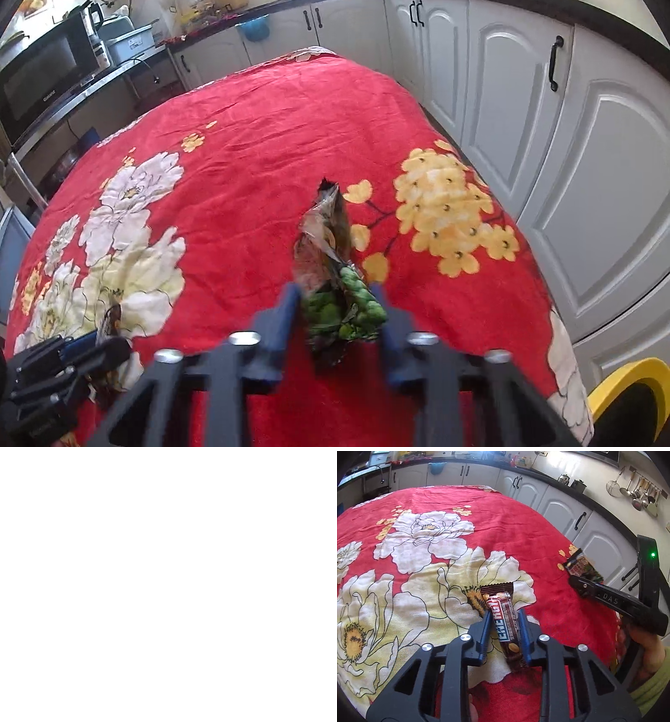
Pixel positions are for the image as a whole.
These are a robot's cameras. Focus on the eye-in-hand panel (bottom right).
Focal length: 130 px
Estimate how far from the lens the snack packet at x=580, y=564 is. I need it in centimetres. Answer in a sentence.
The estimated depth of the snack packet at x=580, y=564 from the camera is 18.5 cm.
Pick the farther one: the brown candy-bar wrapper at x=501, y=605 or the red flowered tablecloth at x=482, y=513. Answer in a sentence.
Between the brown candy-bar wrapper at x=501, y=605 and the red flowered tablecloth at x=482, y=513, the one lying at greater depth is the red flowered tablecloth.
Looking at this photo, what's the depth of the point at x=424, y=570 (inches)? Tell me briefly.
The point at x=424, y=570 is at a depth of 4.8 in.
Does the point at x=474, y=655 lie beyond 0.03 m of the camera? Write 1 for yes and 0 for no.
1
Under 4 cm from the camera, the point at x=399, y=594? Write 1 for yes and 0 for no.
0
